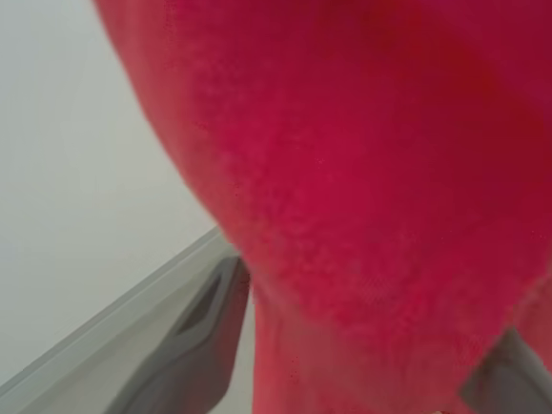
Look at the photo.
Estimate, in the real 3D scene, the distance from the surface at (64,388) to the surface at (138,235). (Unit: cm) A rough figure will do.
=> 22 cm
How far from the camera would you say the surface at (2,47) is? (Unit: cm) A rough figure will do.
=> 52 cm
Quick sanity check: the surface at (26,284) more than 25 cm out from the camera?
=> yes
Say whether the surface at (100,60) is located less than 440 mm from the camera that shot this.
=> no
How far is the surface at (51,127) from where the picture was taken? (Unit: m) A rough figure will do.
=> 0.57 m
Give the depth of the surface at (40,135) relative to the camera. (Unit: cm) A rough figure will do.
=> 57 cm
